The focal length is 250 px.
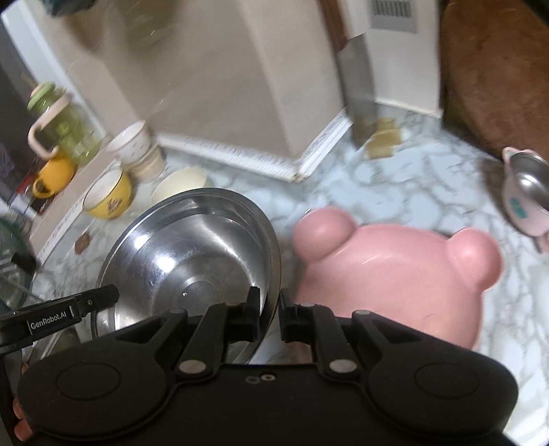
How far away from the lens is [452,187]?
318mm

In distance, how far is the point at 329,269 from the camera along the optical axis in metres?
0.266

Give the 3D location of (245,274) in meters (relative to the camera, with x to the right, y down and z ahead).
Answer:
(-0.018, 0.032, 0.192)

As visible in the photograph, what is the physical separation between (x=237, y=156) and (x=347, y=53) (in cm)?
24.0

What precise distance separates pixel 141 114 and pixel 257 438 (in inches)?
26.00

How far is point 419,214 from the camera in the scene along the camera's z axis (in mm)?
312

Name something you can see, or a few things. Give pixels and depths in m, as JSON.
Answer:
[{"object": "pink bear-shaped plate", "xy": [395, 281], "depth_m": 0.245}]

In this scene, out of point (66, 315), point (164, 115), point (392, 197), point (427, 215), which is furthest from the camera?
point (164, 115)

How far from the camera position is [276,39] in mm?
216

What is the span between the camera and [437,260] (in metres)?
0.225

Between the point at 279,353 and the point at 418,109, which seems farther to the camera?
the point at 418,109

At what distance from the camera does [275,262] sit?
0.153 meters

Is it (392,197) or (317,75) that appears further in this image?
(392,197)

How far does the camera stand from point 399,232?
0.795ft

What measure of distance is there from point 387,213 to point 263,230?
0.235 meters

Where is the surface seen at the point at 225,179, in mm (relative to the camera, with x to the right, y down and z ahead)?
(-81, -99, 465)

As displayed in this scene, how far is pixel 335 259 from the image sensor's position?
10.59 inches

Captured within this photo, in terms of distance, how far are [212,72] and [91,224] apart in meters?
0.510
